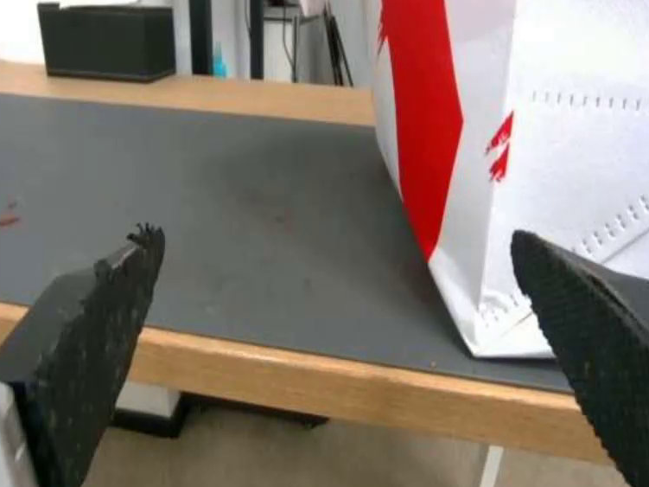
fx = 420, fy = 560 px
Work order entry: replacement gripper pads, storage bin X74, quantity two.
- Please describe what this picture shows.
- The picture shows two dark gripper fingers in front of a wood-edged table with a grey surface, on which a white and red bag stands at the right.
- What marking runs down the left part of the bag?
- A broad red stripe
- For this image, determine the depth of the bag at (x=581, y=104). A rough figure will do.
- 0.20 m
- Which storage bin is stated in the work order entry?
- The stated storage bin is X74.
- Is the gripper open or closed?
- The gripper is open.
